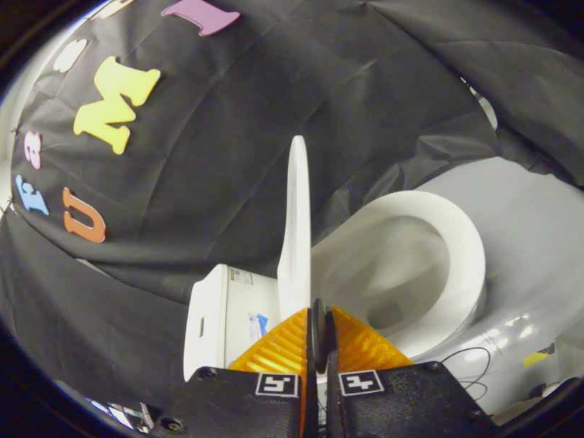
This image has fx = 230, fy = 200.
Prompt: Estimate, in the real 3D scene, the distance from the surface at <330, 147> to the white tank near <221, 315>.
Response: 0.828 meters

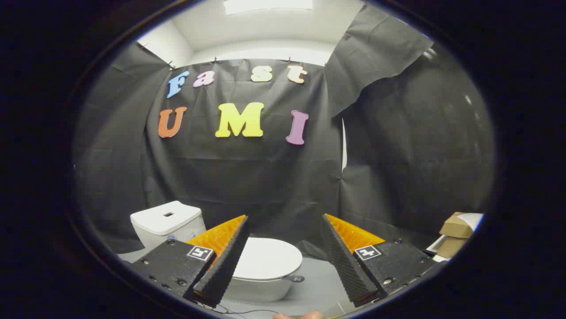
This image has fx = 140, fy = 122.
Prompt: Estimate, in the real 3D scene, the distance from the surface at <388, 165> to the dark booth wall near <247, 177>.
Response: 1.015 meters

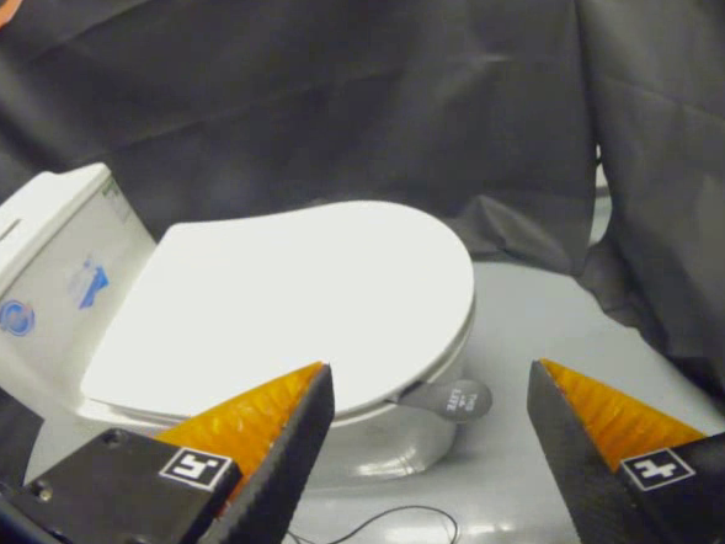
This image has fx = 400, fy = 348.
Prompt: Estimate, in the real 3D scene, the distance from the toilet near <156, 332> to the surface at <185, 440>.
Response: 0.388 meters

